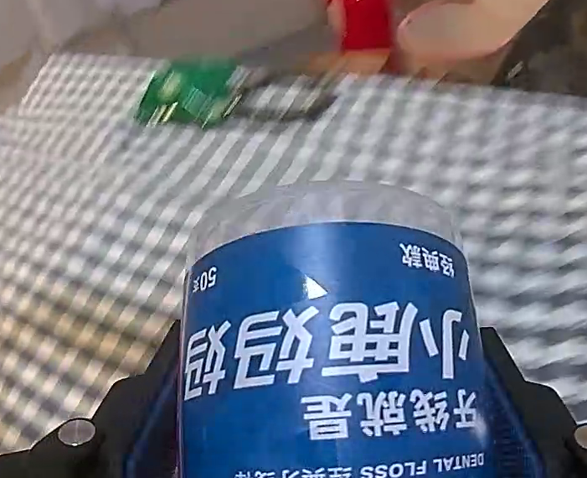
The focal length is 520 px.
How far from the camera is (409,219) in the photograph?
96 millimetres

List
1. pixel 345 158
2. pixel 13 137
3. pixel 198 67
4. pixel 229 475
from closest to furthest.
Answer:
1. pixel 229 475
2. pixel 345 158
3. pixel 198 67
4. pixel 13 137

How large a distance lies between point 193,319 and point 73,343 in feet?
0.682

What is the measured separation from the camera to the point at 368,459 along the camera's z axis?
0.245 ft

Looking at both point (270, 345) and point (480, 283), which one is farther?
point (480, 283)

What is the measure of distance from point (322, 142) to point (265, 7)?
1.223 meters

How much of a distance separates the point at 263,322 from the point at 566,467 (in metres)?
0.057

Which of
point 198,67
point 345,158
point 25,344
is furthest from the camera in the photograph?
point 198,67

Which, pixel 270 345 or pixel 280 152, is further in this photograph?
pixel 280 152

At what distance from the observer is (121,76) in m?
0.451

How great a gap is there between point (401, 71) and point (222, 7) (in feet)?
1.989

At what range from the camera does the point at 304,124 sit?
35.7 centimetres

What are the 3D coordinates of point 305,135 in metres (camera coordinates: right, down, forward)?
(0.008, -0.070, 0.349)

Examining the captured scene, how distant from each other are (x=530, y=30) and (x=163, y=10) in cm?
96.7

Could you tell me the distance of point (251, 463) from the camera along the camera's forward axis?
7.7 centimetres

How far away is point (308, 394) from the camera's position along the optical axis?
0.079 metres

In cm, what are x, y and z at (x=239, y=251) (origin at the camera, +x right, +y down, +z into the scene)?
(-1.0, 0.2, 9.5)

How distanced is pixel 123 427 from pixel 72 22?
1.285 meters

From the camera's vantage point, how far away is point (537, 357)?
8.18 inches

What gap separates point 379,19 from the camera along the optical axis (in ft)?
3.335

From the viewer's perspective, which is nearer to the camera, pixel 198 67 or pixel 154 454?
pixel 154 454

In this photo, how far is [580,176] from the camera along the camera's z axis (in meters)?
0.263

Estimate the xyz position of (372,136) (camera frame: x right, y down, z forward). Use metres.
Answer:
(0.051, -0.067, 0.333)
